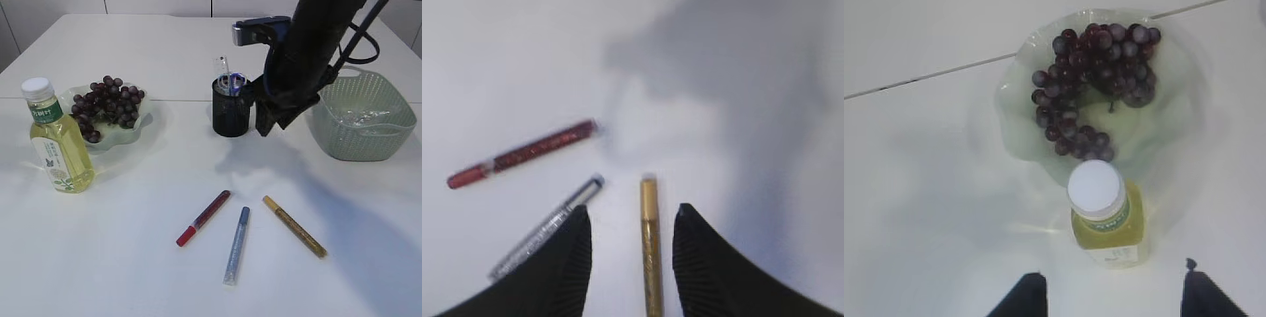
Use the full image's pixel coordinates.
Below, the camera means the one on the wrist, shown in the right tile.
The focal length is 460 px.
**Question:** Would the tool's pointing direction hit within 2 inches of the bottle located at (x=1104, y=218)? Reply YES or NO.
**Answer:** NO

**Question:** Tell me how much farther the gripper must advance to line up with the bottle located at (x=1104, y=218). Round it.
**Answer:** ~8 inches

